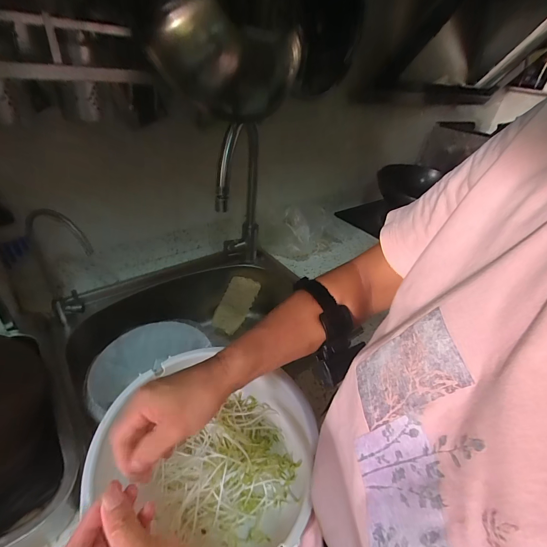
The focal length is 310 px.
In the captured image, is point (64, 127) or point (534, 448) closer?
point (534, 448)

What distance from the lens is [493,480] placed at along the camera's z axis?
0.521 ft

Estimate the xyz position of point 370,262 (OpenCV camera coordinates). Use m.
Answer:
(0.115, -0.013, 0.365)

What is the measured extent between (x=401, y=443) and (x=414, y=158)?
1510 millimetres

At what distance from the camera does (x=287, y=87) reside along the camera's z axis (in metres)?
0.552

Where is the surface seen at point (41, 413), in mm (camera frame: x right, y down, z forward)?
(-290, 175, 384)

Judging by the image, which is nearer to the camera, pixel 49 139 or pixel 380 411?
pixel 380 411

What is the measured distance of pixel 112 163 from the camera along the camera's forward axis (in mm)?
684

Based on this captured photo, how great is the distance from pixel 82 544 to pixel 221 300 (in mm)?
670

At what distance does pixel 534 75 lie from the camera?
141.9 cm

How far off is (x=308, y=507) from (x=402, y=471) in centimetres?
13.8

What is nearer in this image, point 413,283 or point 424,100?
point 413,283

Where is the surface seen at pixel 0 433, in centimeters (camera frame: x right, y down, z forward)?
(-29.8, 17.5, 33.6)

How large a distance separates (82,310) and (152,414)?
1.508 feet

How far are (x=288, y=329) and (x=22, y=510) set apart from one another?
0.380 meters

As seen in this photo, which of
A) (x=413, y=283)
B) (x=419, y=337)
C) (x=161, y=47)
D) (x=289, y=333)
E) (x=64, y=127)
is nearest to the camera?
(x=419, y=337)

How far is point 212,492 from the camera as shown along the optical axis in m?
0.368

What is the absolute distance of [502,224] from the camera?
21.0 cm

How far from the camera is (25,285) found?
578 millimetres

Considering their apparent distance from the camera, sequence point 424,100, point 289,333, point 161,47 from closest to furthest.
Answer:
1. point 289,333
2. point 161,47
3. point 424,100

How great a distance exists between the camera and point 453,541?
6.73 inches

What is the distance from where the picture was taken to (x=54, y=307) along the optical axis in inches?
23.55

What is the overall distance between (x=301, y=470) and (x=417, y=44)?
1014 mm
